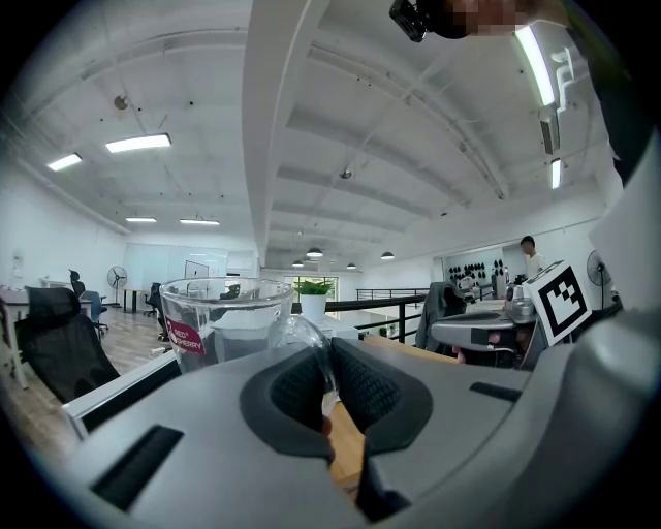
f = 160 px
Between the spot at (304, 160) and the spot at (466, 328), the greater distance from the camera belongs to the spot at (304, 160).
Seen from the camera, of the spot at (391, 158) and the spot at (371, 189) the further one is the spot at (371, 189).
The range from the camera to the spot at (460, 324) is 0.5ft.
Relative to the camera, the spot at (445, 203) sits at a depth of 14.4ft.
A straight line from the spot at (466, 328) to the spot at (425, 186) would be 16.1ft long.
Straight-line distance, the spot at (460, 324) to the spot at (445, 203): 19.8ft.
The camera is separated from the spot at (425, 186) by 12.2ft.
